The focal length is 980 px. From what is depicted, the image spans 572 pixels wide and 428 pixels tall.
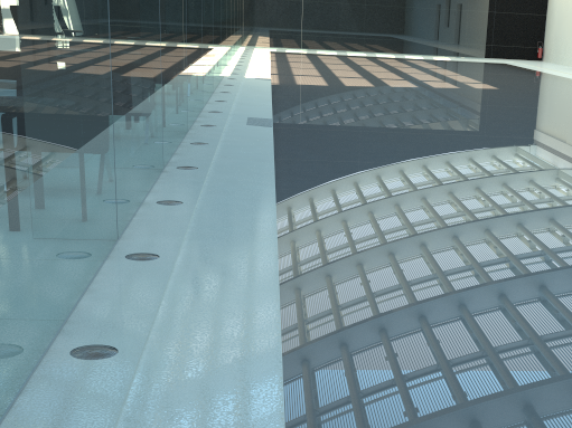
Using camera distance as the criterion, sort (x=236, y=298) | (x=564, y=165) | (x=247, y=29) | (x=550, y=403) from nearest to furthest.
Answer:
(x=550, y=403)
(x=236, y=298)
(x=564, y=165)
(x=247, y=29)

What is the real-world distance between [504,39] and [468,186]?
31.8m

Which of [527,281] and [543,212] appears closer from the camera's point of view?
[527,281]

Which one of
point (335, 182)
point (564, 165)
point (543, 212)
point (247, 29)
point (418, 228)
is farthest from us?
point (247, 29)

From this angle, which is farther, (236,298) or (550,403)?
(236,298)

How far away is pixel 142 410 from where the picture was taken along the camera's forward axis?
144 inches

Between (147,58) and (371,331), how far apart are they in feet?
12.7

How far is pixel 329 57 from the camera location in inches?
1341

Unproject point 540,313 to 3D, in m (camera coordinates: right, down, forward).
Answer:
(1.35, 0.52, 5.09)

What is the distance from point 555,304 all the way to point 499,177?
15.0ft

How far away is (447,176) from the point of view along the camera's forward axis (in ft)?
31.6

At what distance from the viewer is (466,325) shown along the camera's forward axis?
4.85 metres

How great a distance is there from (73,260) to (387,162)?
597 centimetres

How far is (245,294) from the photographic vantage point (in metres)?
5.29

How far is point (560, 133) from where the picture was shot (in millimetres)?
13866

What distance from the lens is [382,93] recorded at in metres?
19.7

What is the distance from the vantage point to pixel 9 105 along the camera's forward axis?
3.71 m

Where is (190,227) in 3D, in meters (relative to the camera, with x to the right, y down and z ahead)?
(-0.64, 0.10, 6.82)

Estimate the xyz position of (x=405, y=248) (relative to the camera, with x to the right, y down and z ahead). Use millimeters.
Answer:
(797, 228, 6498)

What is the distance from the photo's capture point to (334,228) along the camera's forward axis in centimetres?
706

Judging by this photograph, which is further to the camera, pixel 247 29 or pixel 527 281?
pixel 247 29

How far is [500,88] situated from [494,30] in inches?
693

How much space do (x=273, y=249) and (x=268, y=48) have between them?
32.0 metres
